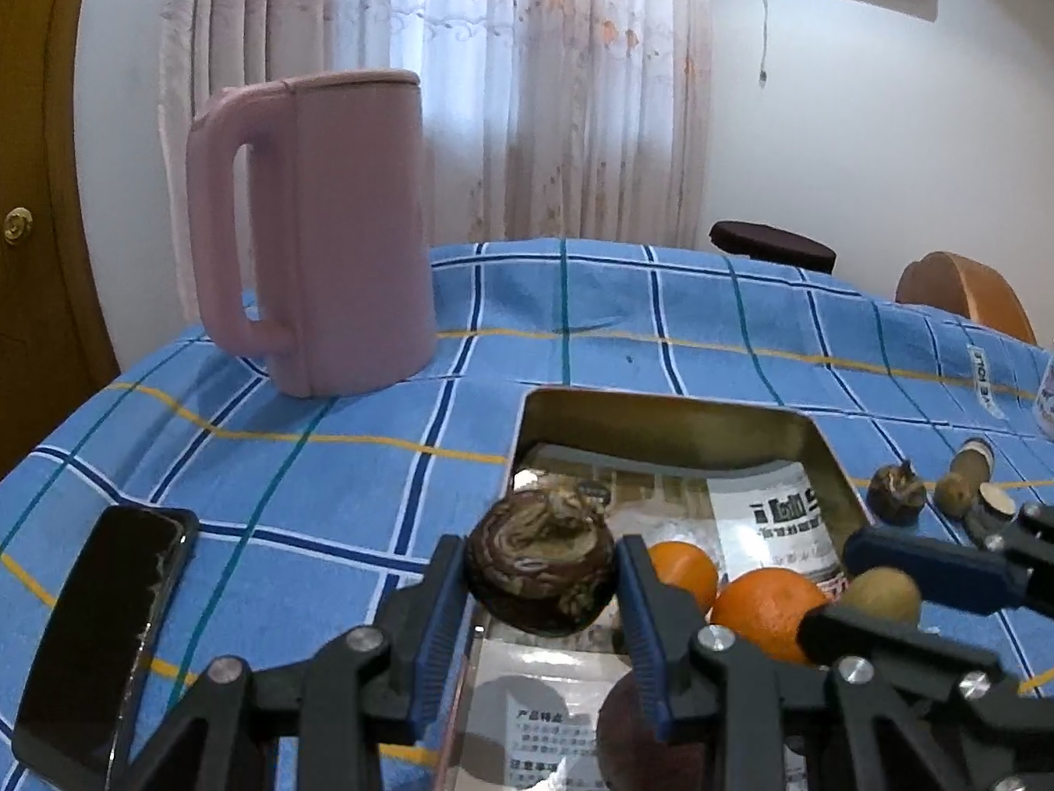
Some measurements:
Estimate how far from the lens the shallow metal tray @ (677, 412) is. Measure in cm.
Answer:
Around 23 centimeters.
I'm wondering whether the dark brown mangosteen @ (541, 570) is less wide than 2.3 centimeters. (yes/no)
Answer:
No.
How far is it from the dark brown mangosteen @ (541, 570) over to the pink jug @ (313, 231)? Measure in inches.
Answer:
Around 10 inches.
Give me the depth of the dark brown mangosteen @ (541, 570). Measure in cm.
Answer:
Around 10 centimeters.
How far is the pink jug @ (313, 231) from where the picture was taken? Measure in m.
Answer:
Around 0.24 meters.
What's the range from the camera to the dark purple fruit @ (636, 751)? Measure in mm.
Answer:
Around 102 millimeters.
